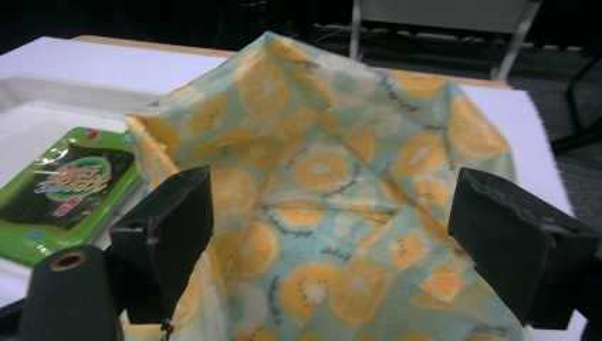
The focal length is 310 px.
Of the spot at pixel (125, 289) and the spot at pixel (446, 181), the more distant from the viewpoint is the spot at pixel (446, 181).
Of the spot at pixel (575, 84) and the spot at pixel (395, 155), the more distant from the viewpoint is the spot at pixel (575, 84).
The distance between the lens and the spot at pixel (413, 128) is 24.1 cm.
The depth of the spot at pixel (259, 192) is 24.6 cm.
